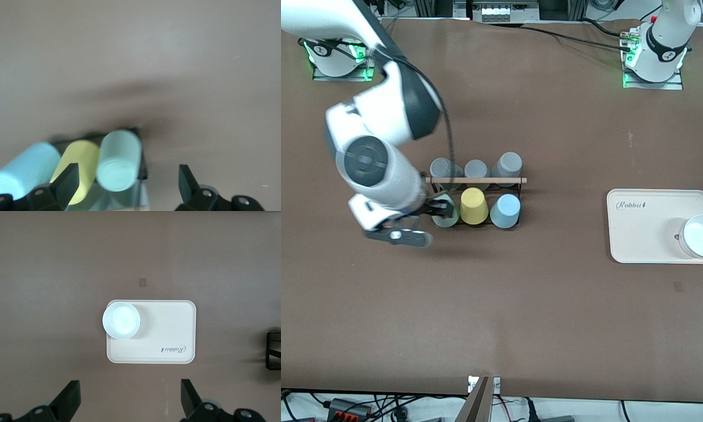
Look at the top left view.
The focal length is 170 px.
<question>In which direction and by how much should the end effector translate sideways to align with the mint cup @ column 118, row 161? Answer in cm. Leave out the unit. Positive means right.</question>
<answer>-2.2</answer>
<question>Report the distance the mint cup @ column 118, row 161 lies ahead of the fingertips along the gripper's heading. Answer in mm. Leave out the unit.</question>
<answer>79</answer>
